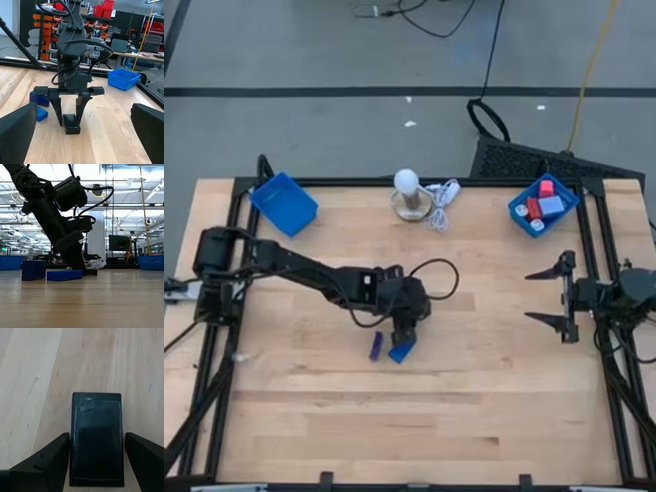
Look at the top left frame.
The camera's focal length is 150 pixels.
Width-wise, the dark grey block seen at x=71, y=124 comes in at 3.5 centimeters.
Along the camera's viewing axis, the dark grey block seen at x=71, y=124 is 36.3 centimeters out.
